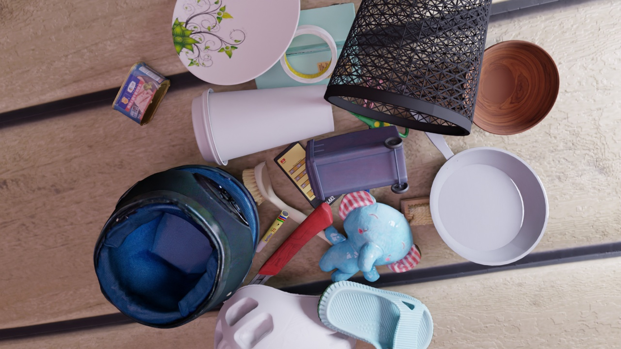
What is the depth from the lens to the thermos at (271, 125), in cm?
75.7
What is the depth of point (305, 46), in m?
0.727
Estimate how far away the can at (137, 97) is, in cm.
79.5
